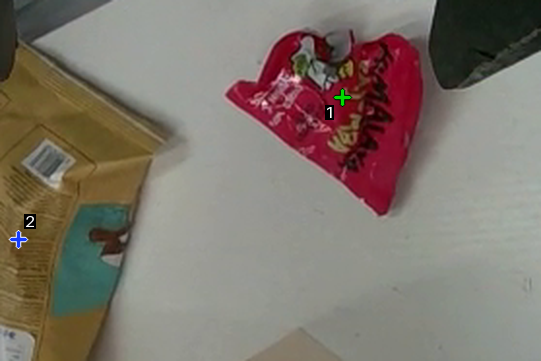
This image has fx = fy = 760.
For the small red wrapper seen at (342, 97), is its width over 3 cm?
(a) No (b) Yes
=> (b)
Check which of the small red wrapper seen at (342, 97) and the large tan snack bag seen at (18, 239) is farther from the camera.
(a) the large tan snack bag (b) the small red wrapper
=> (a)
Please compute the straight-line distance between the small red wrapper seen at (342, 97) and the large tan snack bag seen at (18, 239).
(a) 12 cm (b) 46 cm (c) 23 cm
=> (c)
